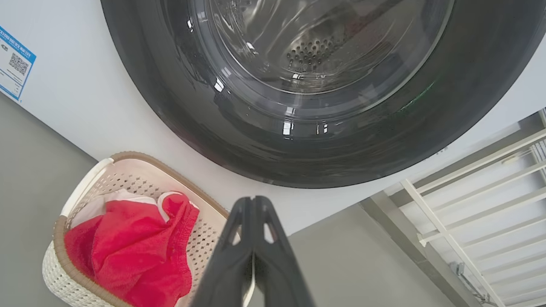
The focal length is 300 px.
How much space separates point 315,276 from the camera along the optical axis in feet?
3.414

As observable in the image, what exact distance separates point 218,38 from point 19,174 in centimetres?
38.5

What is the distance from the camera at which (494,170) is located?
159.4 cm

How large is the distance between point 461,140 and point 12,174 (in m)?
0.686

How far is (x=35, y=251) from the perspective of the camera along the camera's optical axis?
0.404 metres

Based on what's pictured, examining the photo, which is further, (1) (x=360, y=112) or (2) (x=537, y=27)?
(1) (x=360, y=112)

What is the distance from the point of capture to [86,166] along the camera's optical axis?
534 mm

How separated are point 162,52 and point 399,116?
1.135 feet

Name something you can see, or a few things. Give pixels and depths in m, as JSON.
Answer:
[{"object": "blue label sticker", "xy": [5, 61], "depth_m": 0.439}, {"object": "white slatted rack", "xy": [530, 187], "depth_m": 1.587}]

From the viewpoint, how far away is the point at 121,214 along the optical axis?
0.435m

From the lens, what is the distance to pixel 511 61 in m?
0.337

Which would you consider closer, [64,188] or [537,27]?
[537,27]

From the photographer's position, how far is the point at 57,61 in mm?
435

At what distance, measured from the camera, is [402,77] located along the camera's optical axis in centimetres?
41.9

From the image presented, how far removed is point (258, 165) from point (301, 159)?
0.069 metres

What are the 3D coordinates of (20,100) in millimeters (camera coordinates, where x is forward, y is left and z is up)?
(479, 441, 95)

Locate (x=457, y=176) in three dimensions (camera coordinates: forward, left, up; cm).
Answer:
(163.3, -100.4, -12.8)
